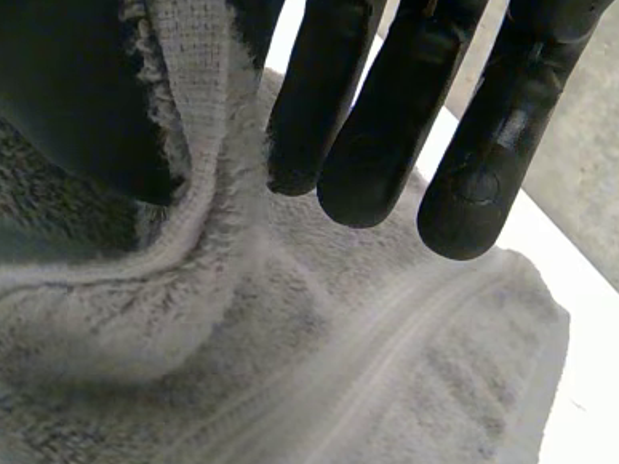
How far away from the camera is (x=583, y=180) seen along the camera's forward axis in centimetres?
65.0

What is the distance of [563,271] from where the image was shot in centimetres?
56.8

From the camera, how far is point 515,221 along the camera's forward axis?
587 mm

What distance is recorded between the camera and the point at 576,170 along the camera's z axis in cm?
65.3

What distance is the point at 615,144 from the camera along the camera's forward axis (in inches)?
24.86

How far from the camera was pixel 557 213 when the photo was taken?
26.24 inches

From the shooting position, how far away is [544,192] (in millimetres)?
672

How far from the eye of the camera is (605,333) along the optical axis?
0.52 meters

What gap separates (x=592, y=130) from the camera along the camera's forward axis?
2.105 ft

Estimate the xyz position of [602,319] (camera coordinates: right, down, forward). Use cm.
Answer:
(24.2, 7.3, 53.8)
